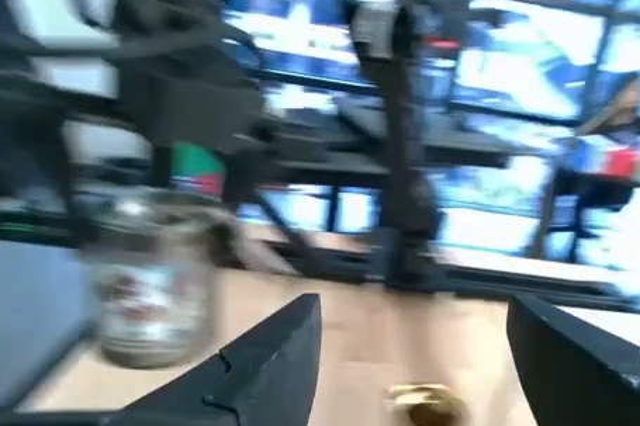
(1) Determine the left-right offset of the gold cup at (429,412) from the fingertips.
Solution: Best guess: 12 mm right.
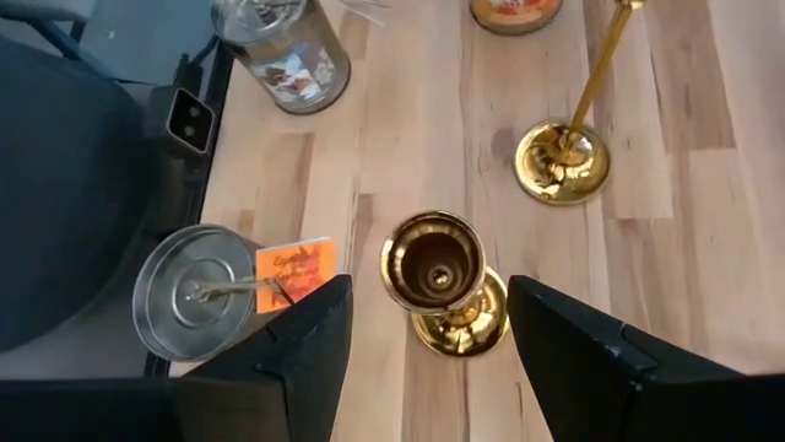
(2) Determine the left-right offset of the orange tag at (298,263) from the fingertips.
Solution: Best guess: 68 mm left.
